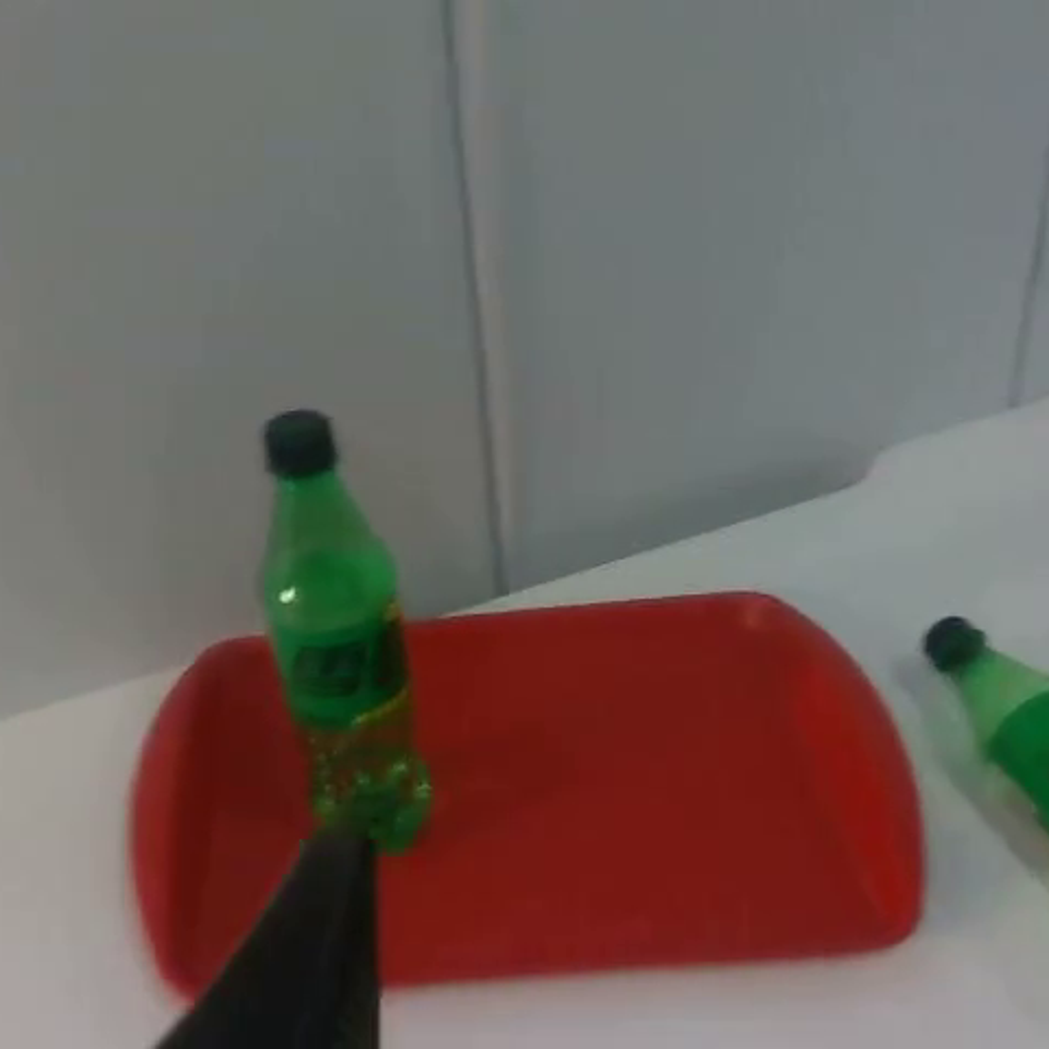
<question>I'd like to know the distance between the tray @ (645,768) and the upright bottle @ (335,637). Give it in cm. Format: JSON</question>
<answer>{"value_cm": 21.1}</answer>
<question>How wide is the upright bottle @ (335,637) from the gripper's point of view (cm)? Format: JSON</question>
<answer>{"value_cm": 5.9}</answer>
